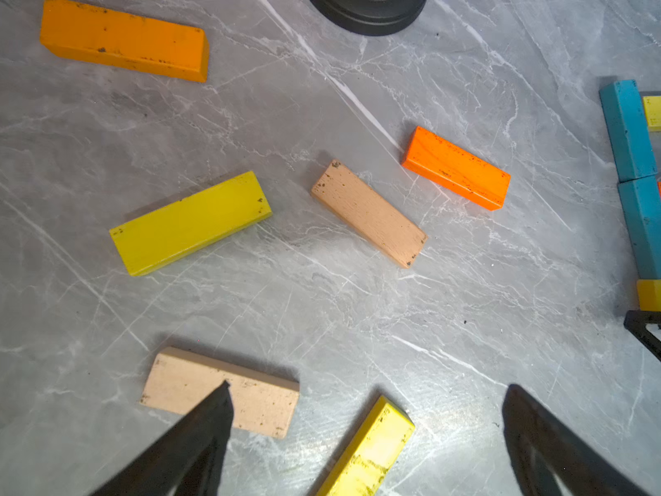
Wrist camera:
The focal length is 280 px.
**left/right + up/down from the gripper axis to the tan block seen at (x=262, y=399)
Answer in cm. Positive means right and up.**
(-6.9, -7.5)

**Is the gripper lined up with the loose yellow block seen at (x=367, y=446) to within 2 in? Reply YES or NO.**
NO.

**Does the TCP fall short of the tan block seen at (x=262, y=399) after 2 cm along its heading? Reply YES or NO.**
YES.

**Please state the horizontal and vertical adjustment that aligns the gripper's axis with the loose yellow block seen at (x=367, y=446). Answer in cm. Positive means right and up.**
(-0.2, -11.3)

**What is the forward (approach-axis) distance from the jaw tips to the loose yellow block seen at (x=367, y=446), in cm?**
4.8

